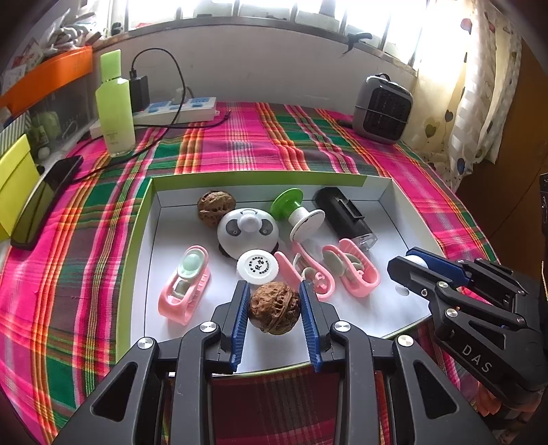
The camera is separated from the green bottle by 18.6 cm.
The panda-faced gadget measures 4.4 cm across.
Checking the small heater against the panda-faced gadget, the farther from the camera turns out to be the small heater.
The white cap at x=257, y=266 is approximately 2.6 cm in width.
Measured from the camera, the white cap at x=257, y=266 is 13.1 cm away.
